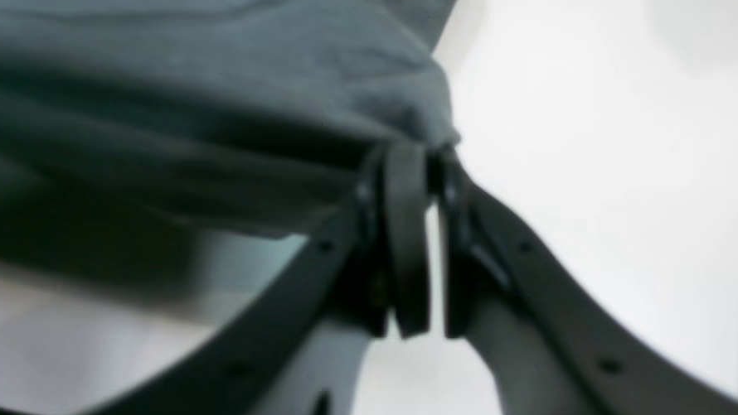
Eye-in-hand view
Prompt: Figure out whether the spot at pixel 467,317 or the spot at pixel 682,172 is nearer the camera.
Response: The spot at pixel 467,317

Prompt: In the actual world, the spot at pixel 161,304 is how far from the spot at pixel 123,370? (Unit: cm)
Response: 2.9 cm

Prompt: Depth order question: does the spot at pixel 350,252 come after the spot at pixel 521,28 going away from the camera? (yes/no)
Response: No

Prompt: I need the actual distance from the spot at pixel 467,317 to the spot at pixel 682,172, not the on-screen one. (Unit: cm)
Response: 18.9 cm

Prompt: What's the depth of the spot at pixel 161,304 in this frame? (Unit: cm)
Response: 19.5 cm

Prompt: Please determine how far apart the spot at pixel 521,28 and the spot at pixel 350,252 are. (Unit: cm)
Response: 18.6 cm

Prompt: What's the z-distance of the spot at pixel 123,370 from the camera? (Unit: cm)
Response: 19.2 cm

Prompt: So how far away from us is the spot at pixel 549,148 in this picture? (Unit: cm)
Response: 21.3 cm

